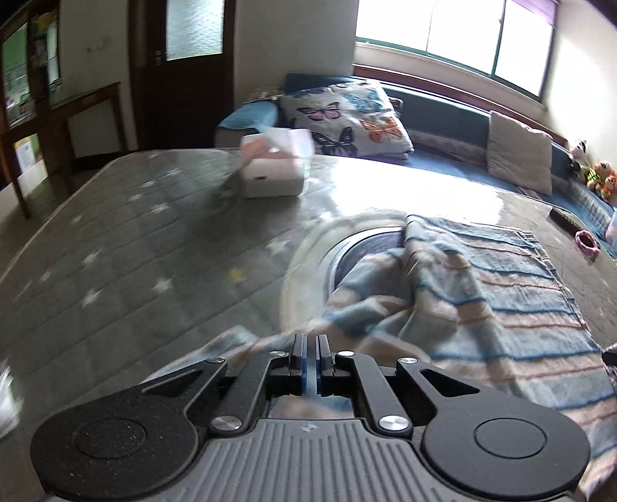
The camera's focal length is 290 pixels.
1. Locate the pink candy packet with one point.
I can't see the pink candy packet here.
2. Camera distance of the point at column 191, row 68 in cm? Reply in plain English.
Around 160.8 cm.
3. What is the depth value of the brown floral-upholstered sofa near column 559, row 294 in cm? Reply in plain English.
I can't find the brown floral-upholstered sofa in this picture.
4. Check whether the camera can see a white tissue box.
yes
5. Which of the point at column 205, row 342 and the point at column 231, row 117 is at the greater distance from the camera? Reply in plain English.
The point at column 231, row 117 is deeper.
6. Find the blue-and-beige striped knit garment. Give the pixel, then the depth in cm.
column 482, row 305, 26.2 cm
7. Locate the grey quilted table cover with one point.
column 135, row 247
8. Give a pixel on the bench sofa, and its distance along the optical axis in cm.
column 440, row 112, 151.7 cm
